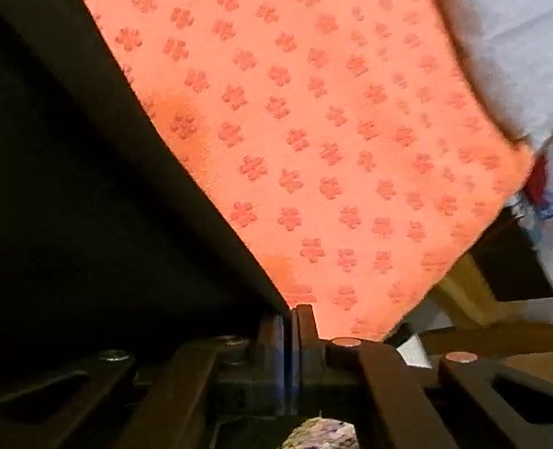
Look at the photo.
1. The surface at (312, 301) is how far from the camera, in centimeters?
Around 23.8 cm.
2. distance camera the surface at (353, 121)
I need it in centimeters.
Around 26.9 cm.
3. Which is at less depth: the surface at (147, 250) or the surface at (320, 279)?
The surface at (147, 250).
